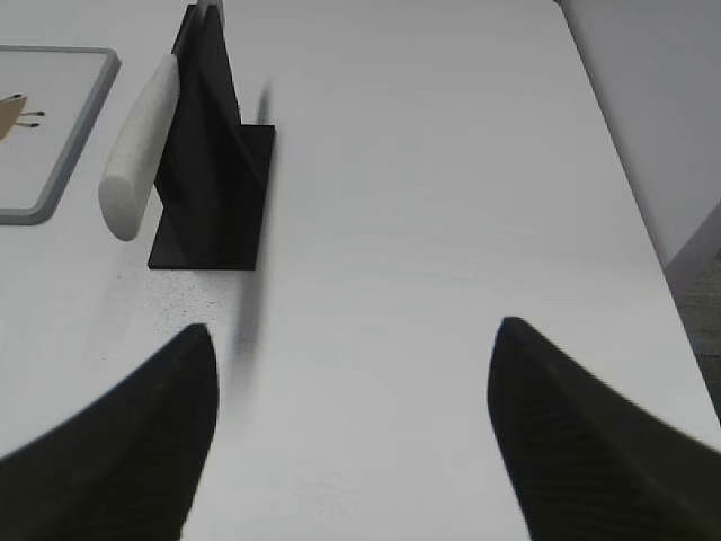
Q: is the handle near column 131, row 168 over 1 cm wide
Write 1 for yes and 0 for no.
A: 1
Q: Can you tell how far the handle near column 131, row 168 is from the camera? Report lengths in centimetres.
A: 26.0 cm
